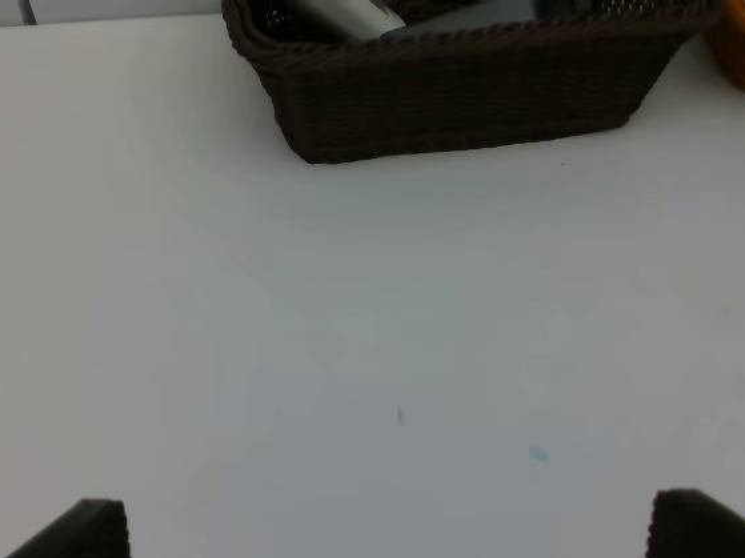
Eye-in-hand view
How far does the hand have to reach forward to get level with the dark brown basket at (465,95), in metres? 0.419m.
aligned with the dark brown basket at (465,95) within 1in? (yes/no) No.
